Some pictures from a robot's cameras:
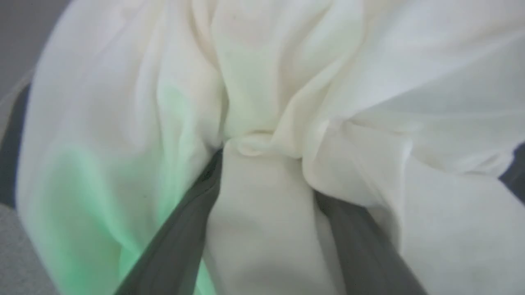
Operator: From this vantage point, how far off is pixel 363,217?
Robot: Close to 2.7 in.
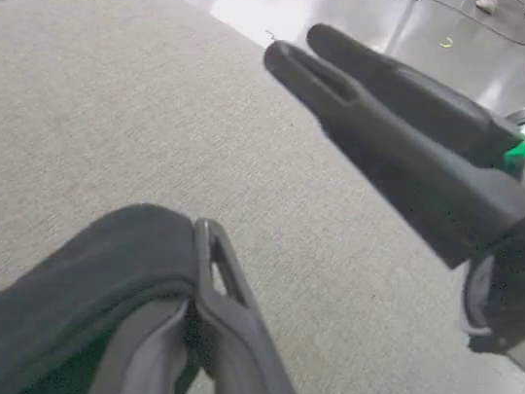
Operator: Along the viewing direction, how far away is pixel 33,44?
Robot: Estimated at 15.7 in.
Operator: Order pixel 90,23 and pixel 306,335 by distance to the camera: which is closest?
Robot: Closer: pixel 306,335
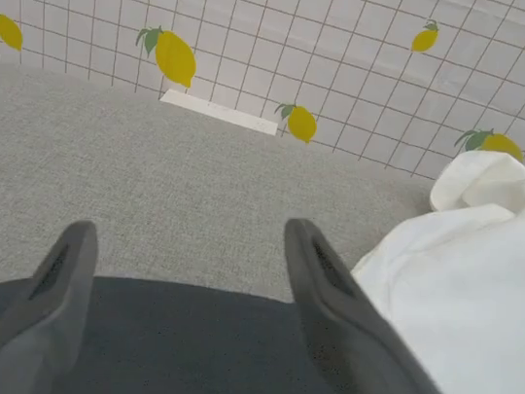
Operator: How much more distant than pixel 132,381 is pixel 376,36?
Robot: 23.9 in farther.
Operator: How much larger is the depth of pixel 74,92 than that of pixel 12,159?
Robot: Close to 3.4 in.
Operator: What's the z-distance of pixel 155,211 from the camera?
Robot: The camera is 10.0 in from pixel 155,211.
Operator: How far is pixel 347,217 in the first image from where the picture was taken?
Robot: The depth is 2.8 in.
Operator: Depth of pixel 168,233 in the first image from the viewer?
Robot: Its depth is about 2.5 in.
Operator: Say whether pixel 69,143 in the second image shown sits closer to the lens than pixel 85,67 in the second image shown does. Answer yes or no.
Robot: yes
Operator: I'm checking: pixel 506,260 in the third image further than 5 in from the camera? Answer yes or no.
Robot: yes
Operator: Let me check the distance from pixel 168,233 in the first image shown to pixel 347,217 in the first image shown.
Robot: Approximately 2.4 in.
